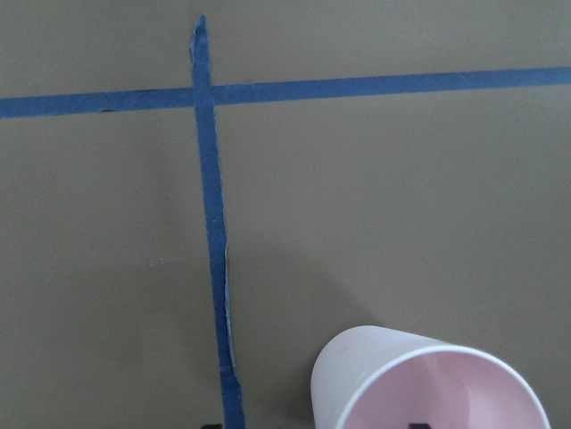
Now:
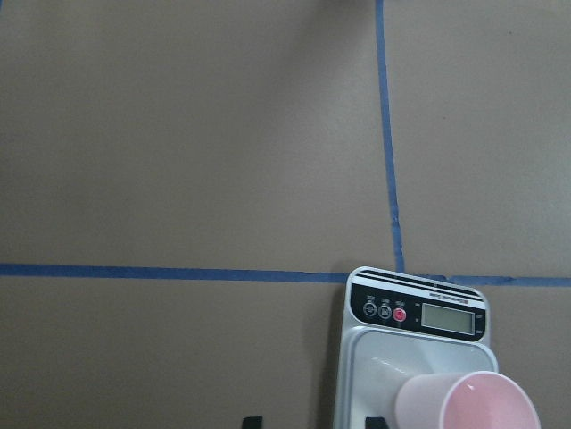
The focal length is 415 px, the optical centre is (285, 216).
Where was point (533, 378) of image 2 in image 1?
out of view
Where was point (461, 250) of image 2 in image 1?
out of view
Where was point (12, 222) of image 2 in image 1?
[275, 18]
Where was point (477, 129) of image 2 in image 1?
out of view
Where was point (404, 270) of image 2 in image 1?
out of view
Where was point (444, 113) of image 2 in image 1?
out of view
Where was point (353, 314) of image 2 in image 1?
out of view
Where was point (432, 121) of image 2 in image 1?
out of view
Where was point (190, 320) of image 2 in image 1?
[555, 147]
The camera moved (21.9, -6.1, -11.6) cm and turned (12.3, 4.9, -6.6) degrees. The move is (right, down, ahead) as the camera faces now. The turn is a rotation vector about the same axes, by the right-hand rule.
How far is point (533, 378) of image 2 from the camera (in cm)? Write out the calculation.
Same point in image 1: out of view, so can't triangulate
Depth ≈ 42.5 cm
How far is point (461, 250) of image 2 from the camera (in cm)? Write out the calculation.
Same point in image 1: out of view, so can't triangulate
Depth ≈ 44.4 cm
